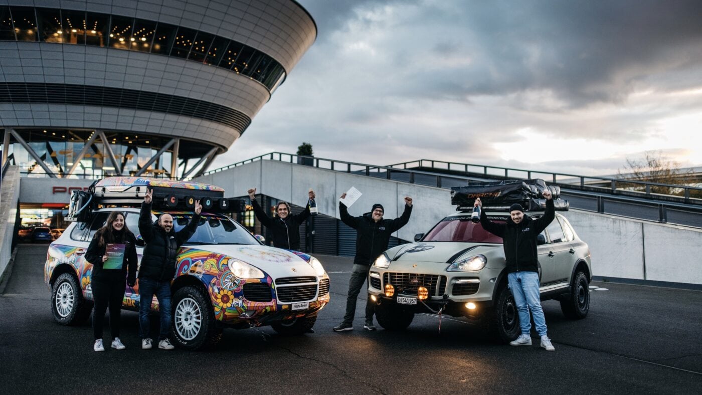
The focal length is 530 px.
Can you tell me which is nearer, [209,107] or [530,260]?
[530,260]

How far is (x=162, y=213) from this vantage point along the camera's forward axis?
7.45 m

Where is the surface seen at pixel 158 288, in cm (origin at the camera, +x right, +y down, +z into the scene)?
(-242, 114, 664)

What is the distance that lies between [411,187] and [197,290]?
56.3 feet

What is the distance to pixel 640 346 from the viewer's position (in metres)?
7.02

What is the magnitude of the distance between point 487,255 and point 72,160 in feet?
177

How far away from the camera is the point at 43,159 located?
5172cm

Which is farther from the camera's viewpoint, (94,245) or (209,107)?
(209,107)

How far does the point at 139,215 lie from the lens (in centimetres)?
773

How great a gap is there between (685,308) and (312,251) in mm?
21740

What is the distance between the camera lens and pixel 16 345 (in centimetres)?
685

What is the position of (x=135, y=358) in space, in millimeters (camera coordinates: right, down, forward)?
(-2557, 1904, 6273)

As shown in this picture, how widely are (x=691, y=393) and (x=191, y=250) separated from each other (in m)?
5.76

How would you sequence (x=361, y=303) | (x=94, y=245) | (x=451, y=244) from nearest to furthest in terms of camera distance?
(x=94, y=245), (x=451, y=244), (x=361, y=303)

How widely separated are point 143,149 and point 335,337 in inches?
2082

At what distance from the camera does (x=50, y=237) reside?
39094 mm

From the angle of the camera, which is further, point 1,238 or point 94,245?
point 1,238

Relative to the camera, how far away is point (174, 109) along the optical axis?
49969mm

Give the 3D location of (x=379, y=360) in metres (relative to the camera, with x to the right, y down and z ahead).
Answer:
(0.34, 1.92, 6.22)

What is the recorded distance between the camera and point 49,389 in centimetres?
500

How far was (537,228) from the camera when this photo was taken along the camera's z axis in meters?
7.23

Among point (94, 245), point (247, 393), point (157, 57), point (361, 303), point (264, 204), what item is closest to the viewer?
point (247, 393)

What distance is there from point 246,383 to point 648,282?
43.4 ft
